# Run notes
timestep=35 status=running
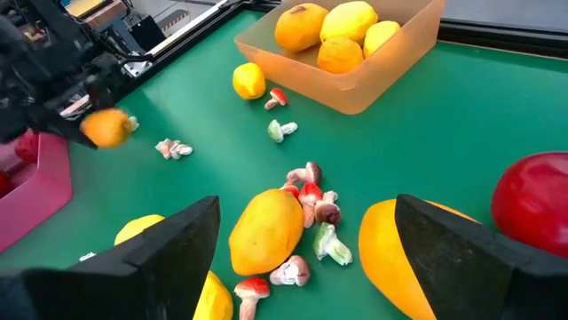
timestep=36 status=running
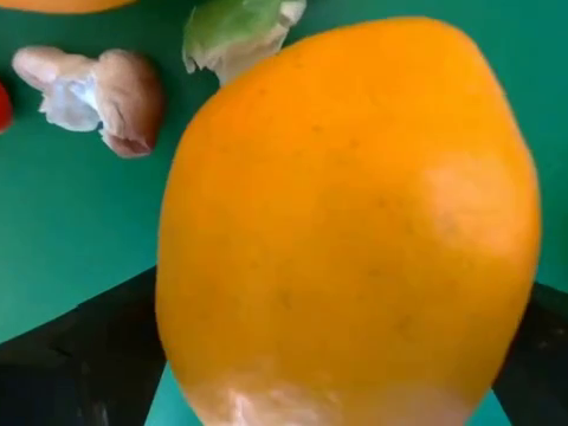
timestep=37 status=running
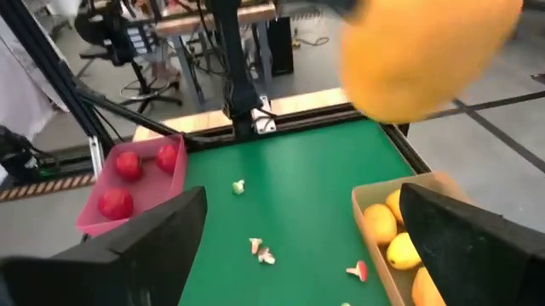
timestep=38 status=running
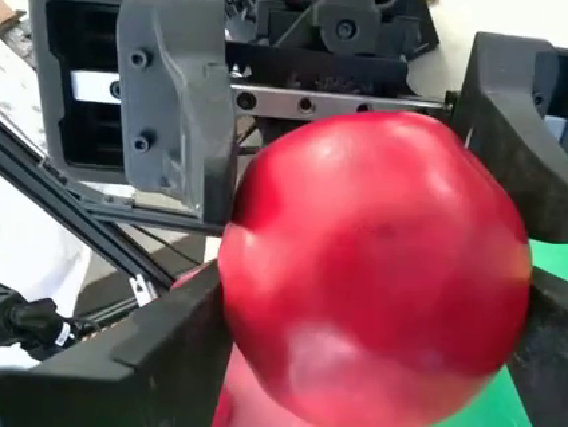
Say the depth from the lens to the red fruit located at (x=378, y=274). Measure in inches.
Approx. 3.0 inches.
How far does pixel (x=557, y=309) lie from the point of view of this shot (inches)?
Approx. 2.9 inches.
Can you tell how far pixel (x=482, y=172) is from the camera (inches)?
Approx. 3.4 inches.
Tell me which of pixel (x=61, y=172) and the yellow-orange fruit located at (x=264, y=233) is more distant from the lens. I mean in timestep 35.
Pixel (x=61, y=172).
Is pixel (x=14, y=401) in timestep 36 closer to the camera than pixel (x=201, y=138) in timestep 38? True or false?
True.
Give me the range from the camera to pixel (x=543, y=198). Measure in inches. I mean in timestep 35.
Approx. 6.9 inches.
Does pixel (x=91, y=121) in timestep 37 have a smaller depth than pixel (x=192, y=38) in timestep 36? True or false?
False.
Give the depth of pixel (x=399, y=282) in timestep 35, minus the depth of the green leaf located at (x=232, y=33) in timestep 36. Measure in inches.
3.1 inches.
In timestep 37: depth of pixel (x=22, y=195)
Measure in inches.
Approx. 82.6 inches.
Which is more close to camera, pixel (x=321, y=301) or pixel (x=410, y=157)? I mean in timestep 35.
Pixel (x=321, y=301).
